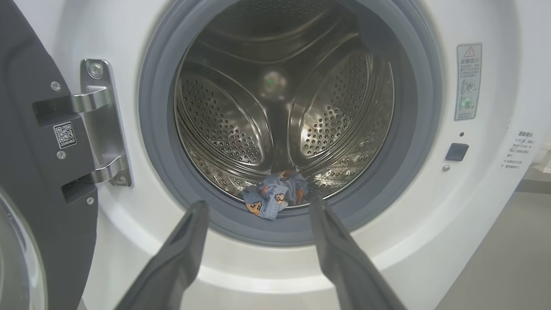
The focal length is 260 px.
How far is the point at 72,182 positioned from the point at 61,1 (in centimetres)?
15.3

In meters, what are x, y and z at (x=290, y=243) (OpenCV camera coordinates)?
(0.021, 0.125, 0.356)

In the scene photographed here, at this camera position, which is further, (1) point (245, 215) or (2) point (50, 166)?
(1) point (245, 215)

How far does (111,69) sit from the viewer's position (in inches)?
9.21

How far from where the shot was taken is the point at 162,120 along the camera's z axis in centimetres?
26.1

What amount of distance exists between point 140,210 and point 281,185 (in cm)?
19.2

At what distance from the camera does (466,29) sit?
0.813ft

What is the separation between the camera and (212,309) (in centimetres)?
37.7

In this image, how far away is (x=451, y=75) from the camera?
269 mm

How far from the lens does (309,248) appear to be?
36.7 centimetres

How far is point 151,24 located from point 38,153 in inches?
5.50

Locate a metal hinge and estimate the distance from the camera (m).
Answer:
(100, 125), 0.248 m

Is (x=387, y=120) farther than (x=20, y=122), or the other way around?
(x=387, y=120)

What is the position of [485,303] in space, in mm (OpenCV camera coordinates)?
(536, 377, 632)

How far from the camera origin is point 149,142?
10.58 inches

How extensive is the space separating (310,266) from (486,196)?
0.819 ft

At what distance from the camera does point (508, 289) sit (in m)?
0.678
